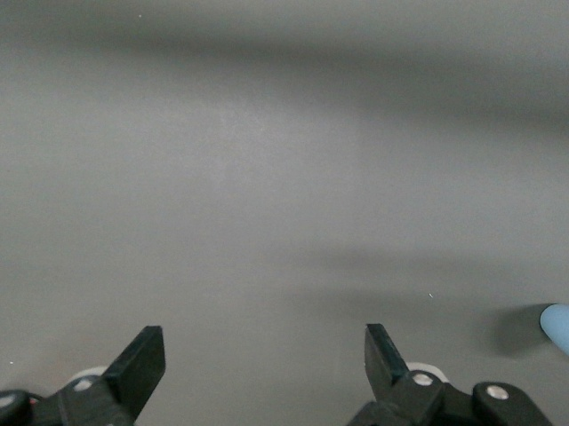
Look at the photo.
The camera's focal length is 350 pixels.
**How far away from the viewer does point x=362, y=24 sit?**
50.7 cm

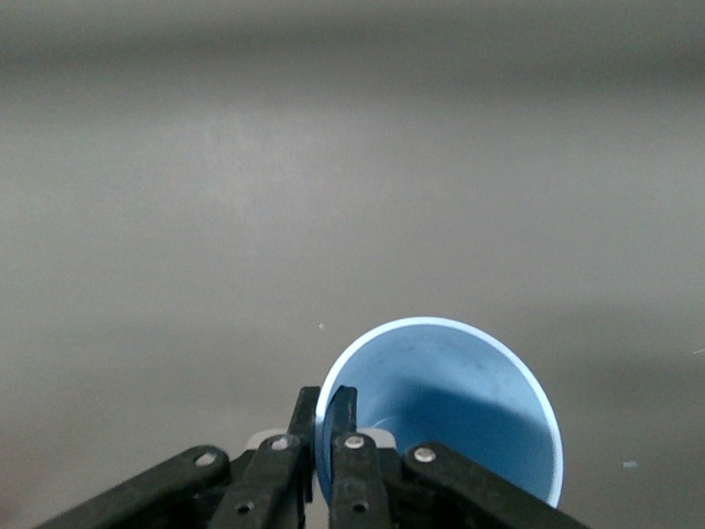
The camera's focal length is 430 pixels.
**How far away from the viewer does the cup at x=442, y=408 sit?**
19.6 cm

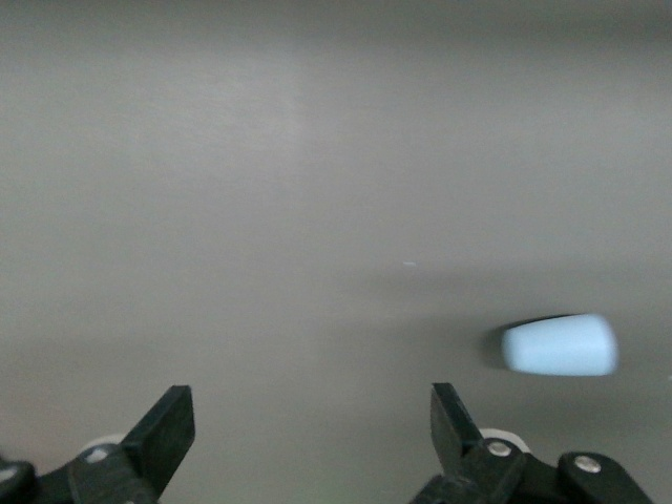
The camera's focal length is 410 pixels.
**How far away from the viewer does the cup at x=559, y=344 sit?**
50.7 cm

